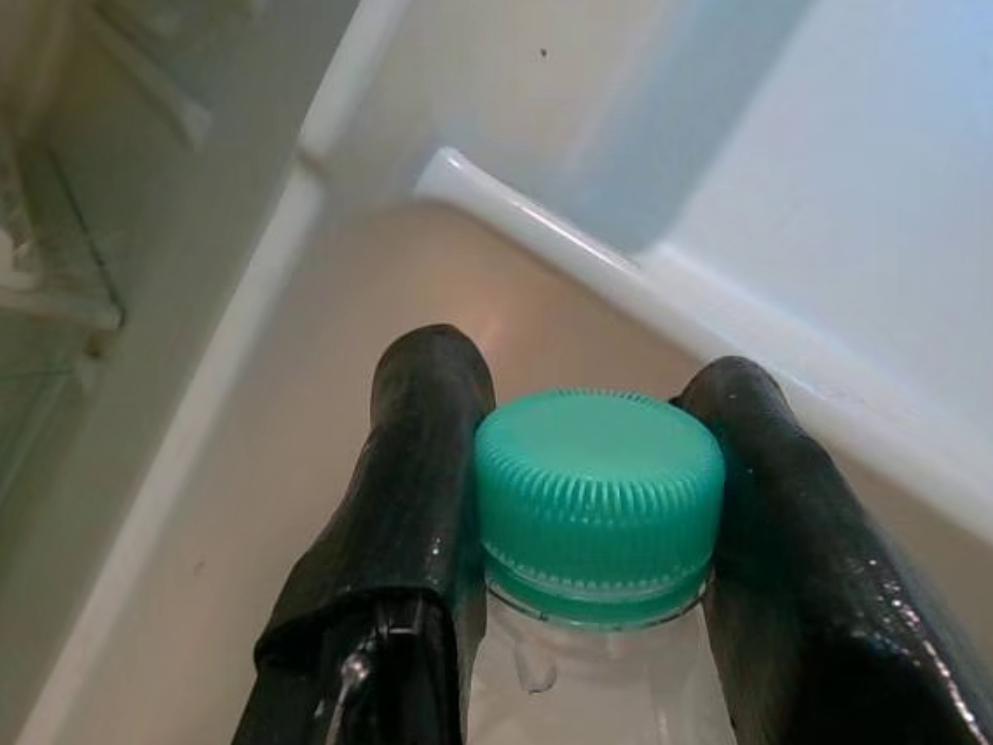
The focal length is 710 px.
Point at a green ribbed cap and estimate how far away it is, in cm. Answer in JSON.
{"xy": [601, 484], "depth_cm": 6.9}
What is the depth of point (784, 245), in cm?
15.0
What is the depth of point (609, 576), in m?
0.071
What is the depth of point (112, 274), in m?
0.310
